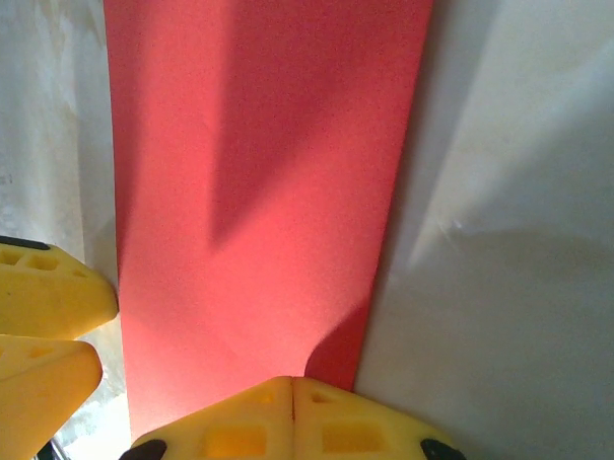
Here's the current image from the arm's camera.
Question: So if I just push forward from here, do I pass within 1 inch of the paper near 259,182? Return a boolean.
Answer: False

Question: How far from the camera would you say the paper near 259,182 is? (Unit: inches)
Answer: ~3.3 inches.

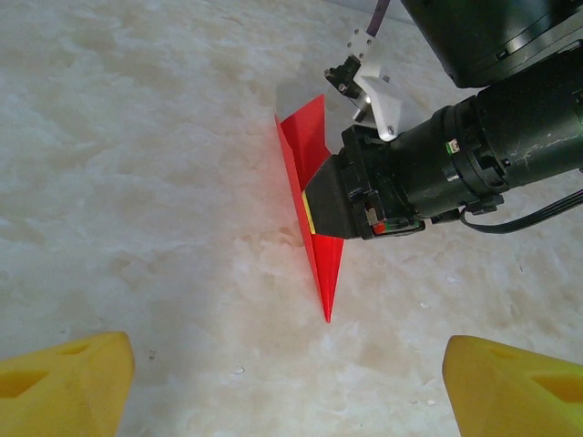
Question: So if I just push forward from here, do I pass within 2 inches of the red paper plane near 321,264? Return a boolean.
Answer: False

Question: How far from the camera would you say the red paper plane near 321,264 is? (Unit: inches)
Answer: ~11.3 inches.

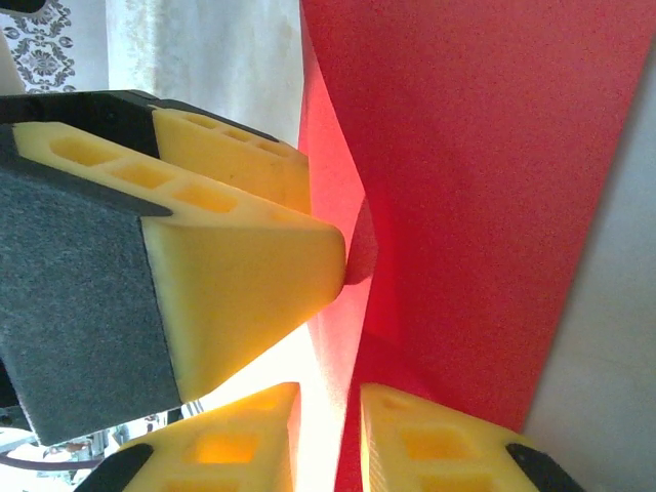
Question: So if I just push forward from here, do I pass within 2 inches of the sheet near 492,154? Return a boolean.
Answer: False

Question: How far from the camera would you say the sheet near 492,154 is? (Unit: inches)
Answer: ~3.1 inches.

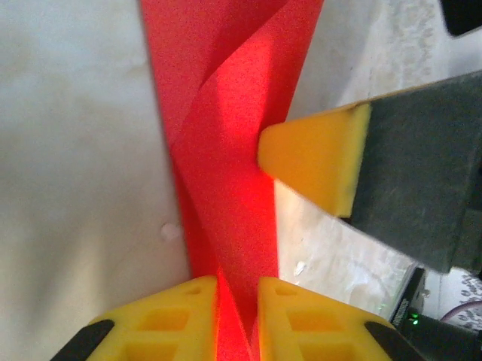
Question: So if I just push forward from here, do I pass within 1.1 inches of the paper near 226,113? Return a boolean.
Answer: False

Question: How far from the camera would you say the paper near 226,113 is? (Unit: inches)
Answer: ~3.7 inches.

